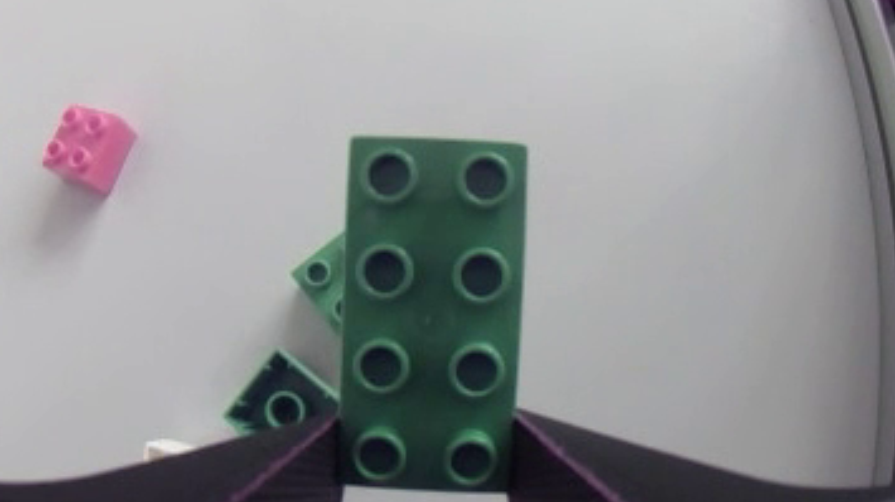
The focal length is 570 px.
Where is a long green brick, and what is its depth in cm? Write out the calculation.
Position in the image: (434, 316)
Edges: (426, 488), (438, 143)
Apparent size = √((438 − 426)² + (488 − 143)²) = 345 px
Actual size ≈ 5.9 cm
Distance from the camera = focal length × actual size ÷ apparent size = 570 × 5.9 ÷ 345 = 9.7 cm
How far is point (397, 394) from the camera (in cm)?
9.5
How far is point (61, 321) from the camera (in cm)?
21.3
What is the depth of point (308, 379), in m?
0.185
